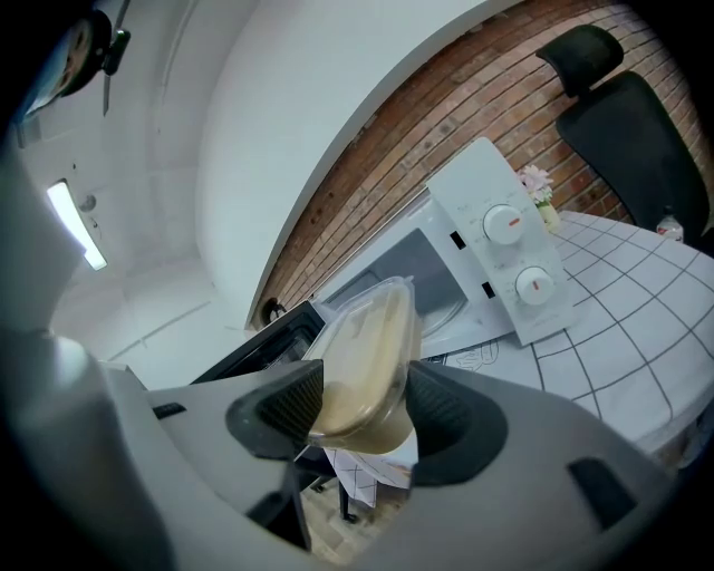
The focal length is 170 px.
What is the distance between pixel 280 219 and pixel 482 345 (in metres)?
0.965

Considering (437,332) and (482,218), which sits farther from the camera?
(437,332)

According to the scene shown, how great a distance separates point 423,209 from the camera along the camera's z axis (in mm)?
197

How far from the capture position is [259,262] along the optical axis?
44.67 inches

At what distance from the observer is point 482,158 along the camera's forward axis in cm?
11.8

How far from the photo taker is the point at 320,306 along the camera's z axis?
0.391m

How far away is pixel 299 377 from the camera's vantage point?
0.072 meters

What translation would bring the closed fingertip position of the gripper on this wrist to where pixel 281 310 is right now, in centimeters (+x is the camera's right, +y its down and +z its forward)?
(-42.8, 10.4, 77.4)

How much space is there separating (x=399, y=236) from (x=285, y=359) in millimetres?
326

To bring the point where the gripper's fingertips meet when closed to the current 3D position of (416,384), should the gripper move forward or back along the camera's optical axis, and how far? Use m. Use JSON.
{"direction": "back", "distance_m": 0.025}

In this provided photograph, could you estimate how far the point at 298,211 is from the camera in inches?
31.68

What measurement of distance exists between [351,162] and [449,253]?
66.8 centimetres

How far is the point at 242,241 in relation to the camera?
1.164m

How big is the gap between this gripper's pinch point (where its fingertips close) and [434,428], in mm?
64

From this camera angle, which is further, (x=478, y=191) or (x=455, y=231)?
(x=455, y=231)

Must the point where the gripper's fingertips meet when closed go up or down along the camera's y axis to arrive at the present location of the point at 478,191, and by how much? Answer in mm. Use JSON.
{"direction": "up", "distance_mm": 143}

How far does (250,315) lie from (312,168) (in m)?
2.070

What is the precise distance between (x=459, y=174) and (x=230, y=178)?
1.491 metres

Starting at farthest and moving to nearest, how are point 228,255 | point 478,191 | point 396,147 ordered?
point 228,255, point 396,147, point 478,191

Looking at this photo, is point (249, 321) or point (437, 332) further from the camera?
point (249, 321)

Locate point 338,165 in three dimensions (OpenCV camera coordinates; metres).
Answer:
(-0.098, -0.534, 0.676)

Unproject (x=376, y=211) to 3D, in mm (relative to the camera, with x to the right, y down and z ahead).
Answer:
(70, -304, 684)

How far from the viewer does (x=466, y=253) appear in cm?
19.2

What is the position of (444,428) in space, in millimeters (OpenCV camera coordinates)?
(37, 65, 56)

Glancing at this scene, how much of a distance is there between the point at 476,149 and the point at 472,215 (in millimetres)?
66

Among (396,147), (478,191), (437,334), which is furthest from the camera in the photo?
(396,147)

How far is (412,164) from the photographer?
53.1cm
